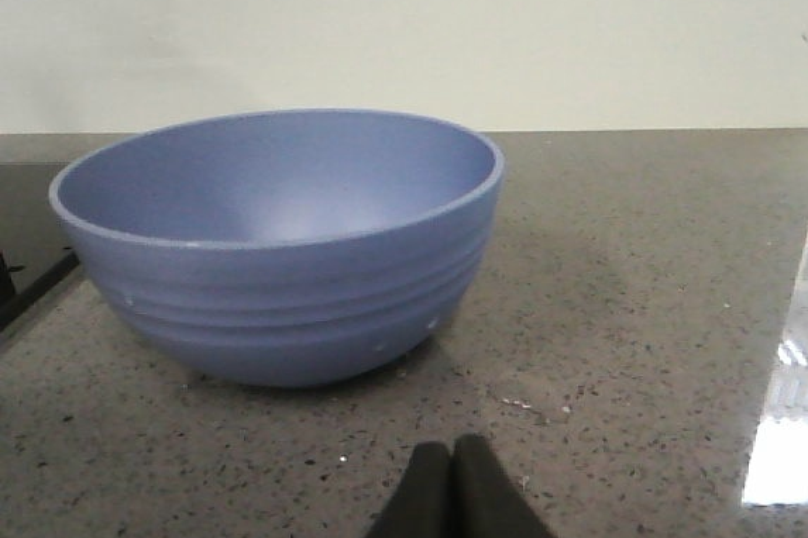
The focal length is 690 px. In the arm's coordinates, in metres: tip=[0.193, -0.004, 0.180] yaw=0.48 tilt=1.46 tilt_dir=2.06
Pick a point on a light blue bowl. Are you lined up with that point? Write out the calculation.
Light blue bowl: pixel (286, 247)
Going straight down, the gripper lands: below the picture
Error right in the picture: about -0.045 m
Error up in the picture: about 0.083 m
Picture right, in the arm's axes = (cos(yaw), sin(yaw)) = (cos(0.48), sin(0.48)) = (0.887, 0.462)
Picture up, in the arm's axes = (-sin(yaw), cos(yaw)) = (-0.462, 0.887)
Move = error right * picture right + error up * picture up = -0.045 * (0.887, 0.462) + 0.083 * (-0.462, 0.887) = (-0.078, 0.053) m
New position = tip + move = (0.193, -0.004) + (-0.078, 0.053) = (0.115, 0.049) m
Distance to move = sqrt((-0.078)^2 + 0.053^2) = 0.094 m
Lined up (within 0.02 m)? 0.094 >= 0.02, so no
